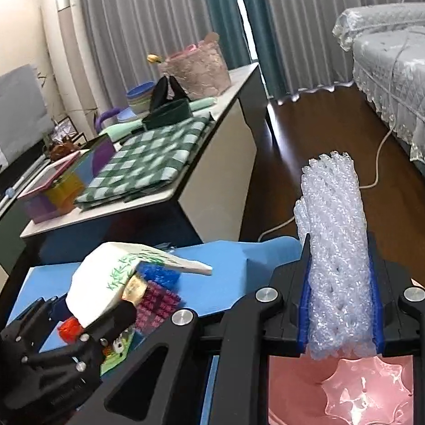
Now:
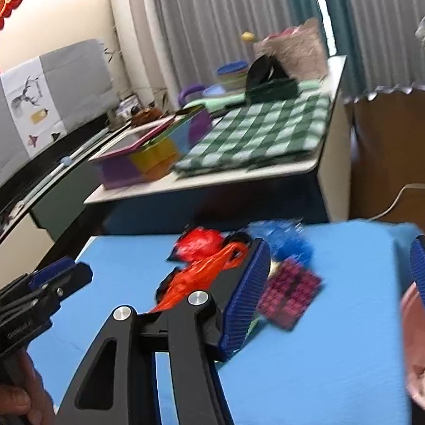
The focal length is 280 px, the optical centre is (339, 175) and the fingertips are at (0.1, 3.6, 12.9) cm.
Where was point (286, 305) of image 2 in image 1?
[153, 321]
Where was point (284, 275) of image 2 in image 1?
[149, 295]
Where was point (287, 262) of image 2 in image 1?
[150, 284]
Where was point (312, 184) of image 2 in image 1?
[175, 210]
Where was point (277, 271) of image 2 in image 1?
[144, 292]
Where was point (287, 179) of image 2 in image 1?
[154, 208]
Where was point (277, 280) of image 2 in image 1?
[145, 299]
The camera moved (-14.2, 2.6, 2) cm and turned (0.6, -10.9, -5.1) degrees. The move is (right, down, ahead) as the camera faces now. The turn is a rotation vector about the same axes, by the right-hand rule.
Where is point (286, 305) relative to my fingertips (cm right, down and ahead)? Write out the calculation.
Same point in image 1: (153, 321)
Lens distortion: too large to triangulate
Estimated depth ≈ 28.8 cm
Right of the camera ≈ -6.0 cm
Down from the camera ≈ 14.7 cm
From the fingertips = (right, down, depth) - fingertips = (-6.0, 14.7, 28.8) - (0.1, 3.6, 12.9) = (-6.1, 11.1, 15.9) cm
Would the fingertips close on that exact spot? no
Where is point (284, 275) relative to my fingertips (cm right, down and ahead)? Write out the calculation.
Same point in image 1: (149, 295)
Lens distortion: too large to triangulate
Estimated depth ≈ 30.3 cm
Right of the camera ≈ -6.3 cm
Down from the camera ≈ 11.5 cm
From the fingertips = (right, down, depth) - fingertips = (-6.3, 11.5, 30.3) - (0.1, 3.6, 12.9) = (-6.4, 7.9, 17.4) cm
Would the fingertips close on that exact spot? no
